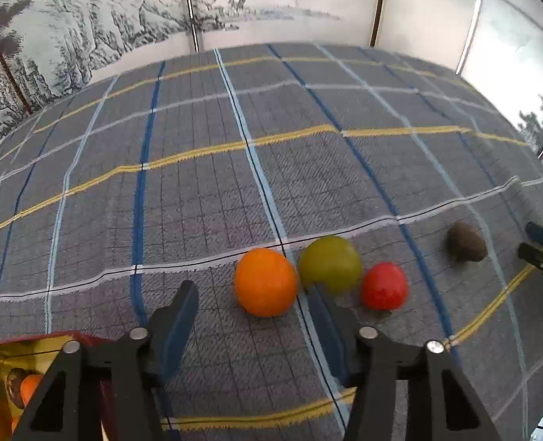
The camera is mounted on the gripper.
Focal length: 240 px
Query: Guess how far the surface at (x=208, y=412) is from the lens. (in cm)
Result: 10.5 cm.
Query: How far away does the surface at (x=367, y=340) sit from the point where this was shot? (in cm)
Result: 6.6 cm.
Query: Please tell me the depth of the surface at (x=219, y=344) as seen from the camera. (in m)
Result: 0.129 m.
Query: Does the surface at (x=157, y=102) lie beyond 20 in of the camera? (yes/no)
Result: No.
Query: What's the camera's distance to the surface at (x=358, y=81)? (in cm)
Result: 31.6 cm.
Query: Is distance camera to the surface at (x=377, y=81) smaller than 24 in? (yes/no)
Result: Yes.
